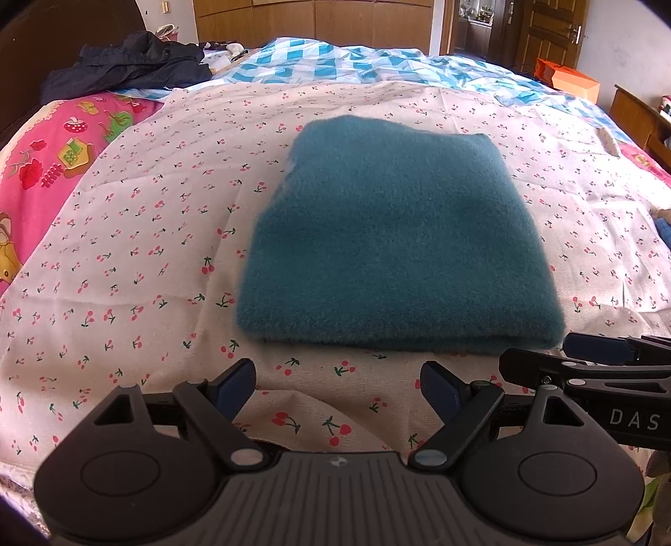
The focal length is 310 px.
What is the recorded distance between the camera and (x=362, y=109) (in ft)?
1.390

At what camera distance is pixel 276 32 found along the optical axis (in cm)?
153.3

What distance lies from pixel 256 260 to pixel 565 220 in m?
0.349

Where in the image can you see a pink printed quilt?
(38, 168)

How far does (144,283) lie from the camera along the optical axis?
23.2cm

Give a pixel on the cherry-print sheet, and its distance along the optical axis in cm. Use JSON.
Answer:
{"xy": [147, 235], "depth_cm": 27.1}

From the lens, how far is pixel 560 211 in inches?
12.22

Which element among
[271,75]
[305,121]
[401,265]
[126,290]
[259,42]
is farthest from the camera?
[259,42]

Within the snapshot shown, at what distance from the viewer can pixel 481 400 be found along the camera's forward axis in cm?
8.1

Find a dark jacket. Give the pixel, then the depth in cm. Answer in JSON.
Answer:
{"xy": [126, 65], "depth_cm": 42.5}

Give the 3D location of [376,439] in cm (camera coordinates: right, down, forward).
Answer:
(2.1, 8.0, 15.7)

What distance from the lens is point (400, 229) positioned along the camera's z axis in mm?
200

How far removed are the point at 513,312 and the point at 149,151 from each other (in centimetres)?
48.8

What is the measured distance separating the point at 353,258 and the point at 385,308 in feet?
0.126

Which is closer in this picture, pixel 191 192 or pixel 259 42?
pixel 191 192

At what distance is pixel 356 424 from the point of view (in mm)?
160

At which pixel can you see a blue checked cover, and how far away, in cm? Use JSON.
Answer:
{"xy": [357, 63], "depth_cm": 69.9}

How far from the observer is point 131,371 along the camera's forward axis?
183 millimetres

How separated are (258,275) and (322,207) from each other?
2.46 inches

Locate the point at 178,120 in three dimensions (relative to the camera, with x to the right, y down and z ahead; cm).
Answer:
(-28.3, -30.2, 43.7)

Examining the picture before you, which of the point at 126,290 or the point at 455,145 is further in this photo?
the point at 455,145
